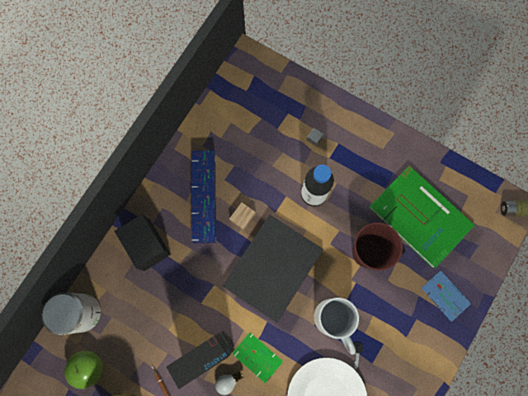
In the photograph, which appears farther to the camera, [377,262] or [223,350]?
[377,262]

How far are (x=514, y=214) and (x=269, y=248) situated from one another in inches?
19.51

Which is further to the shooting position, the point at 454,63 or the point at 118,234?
the point at 454,63

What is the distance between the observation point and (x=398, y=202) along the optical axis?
1.056m

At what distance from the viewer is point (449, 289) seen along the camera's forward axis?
103.3 centimetres

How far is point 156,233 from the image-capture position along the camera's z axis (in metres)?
1.030

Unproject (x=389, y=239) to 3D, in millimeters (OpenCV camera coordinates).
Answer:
(240, 79, 988)

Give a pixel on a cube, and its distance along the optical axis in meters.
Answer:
[314,137], 1.076 meters

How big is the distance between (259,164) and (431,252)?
0.391 metres

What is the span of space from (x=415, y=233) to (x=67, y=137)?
53.96 inches

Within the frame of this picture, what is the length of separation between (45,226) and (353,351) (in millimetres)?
1307

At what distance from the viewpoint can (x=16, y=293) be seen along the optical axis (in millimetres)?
877

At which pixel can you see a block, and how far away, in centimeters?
[242,216], 104.2 centimeters

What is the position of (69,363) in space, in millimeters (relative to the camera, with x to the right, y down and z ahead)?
(-358, 305, 955)

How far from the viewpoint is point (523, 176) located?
6.107 ft

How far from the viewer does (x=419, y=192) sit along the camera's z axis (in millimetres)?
1060

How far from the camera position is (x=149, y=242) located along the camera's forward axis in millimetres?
984

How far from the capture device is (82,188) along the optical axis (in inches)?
73.30

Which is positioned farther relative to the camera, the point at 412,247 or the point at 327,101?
the point at 327,101
